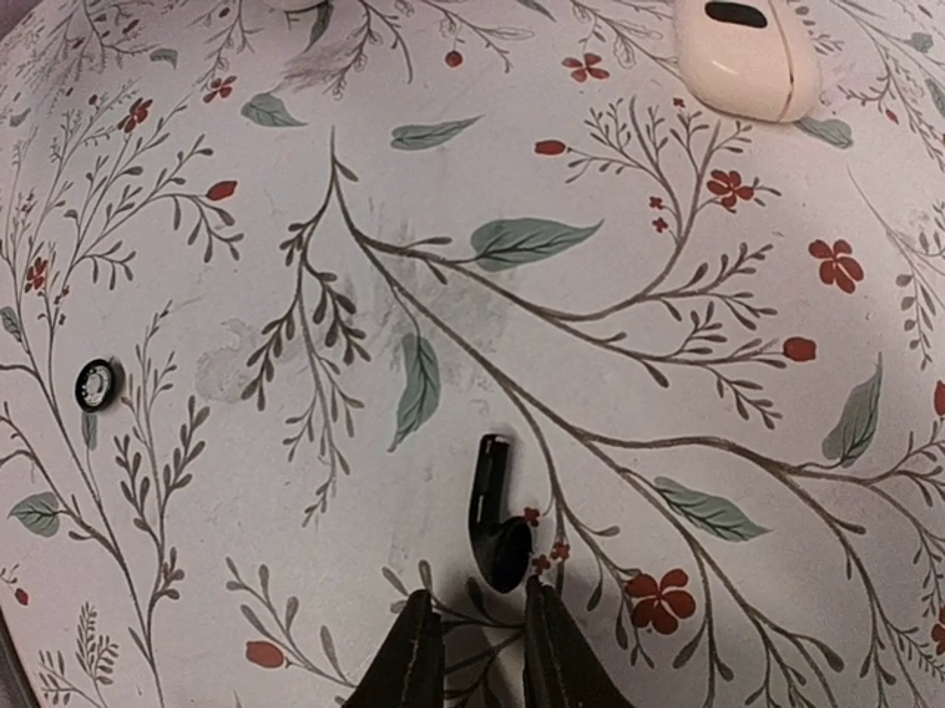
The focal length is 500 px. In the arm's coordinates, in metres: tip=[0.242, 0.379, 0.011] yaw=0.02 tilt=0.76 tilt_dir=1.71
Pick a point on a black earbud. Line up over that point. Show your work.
Black earbud: pixel (499, 542)
Where the gripper would land: (483, 604)
Error right in the image: about 0.004 m
Error up in the image: about 0.014 m
Image right, in the arm's axes = (cos(yaw), sin(yaw)) = (cos(0.02), sin(0.02)) = (1.000, 0.020)
Image up, in the arm's axes = (-sin(yaw), cos(yaw)) = (-0.020, 1.000)
Move = error right * image right + error up * image up = 0.004 * (1.000, 0.020) + 0.014 * (-0.020, 1.000) = (0.004, 0.014) m
New position = tip + move = (0.242, 0.379) + (0.004, 0.014) = (0.246, 0.393) m
Distance to move = sqrt(0.004^2 + 0.014^2) = 0.015 m
Lined up already (within 0.02 m)? 0.015 < 0.02, so yes
